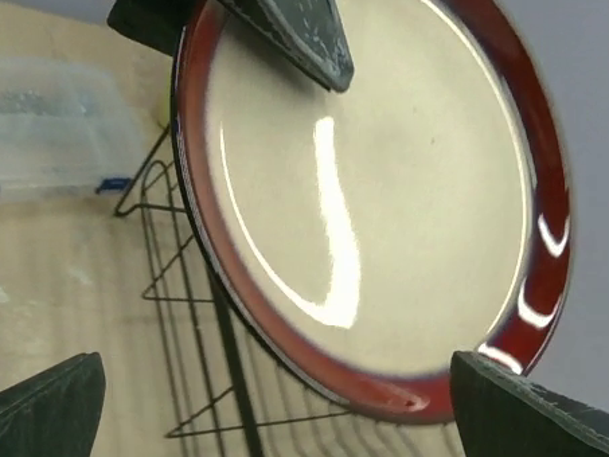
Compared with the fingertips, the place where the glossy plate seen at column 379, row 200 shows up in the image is higher.
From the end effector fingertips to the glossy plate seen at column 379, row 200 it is 9.8cm.
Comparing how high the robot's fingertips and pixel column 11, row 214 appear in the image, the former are lower.
